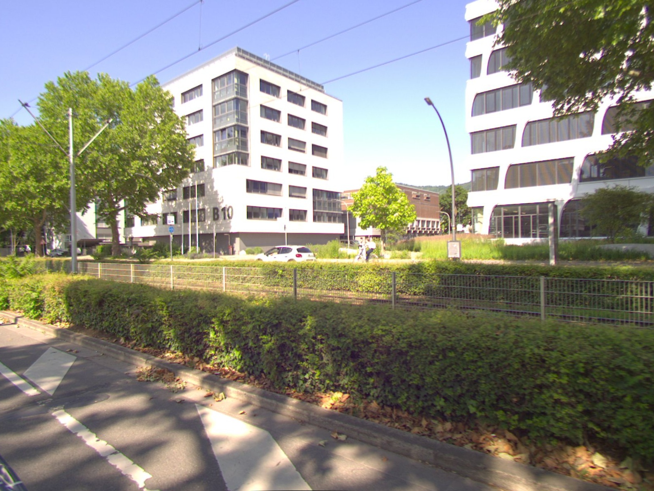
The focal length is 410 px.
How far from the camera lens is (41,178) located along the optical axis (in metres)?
42.7

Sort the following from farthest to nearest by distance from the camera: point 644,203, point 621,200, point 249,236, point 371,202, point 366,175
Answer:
point 249,236, point 366,175, point 371,202, point 621,200, point 644,203

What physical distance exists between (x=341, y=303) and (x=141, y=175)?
4193 centimetres

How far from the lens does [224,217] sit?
5099cm

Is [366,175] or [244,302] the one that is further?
[366,175]

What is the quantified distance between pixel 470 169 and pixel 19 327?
38.9 m

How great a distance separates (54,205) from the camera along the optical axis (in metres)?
56.3

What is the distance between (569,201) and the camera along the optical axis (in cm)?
3550

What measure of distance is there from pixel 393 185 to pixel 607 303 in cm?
2613

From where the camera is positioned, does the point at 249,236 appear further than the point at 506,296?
Yes

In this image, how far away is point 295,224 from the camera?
58.0 m

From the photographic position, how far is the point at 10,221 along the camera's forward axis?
66931 mm

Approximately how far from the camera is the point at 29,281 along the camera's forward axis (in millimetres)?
8833

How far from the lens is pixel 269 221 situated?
54.1 meters

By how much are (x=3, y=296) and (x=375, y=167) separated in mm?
29321

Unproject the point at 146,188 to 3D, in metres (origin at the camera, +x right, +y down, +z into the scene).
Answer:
(-18.50, -5.69, 40.65)

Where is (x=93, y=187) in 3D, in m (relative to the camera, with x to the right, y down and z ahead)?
(-25.99, -6.27, 43.92)

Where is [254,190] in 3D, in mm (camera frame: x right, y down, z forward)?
(-9474, -7045, 52820)

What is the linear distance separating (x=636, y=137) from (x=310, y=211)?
147 feet

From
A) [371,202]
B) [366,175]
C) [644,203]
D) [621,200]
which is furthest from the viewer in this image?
[366,175]

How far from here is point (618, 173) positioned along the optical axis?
33340 millimetres

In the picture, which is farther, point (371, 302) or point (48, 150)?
point (48, 150)

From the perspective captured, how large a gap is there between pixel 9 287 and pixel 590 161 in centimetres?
3911
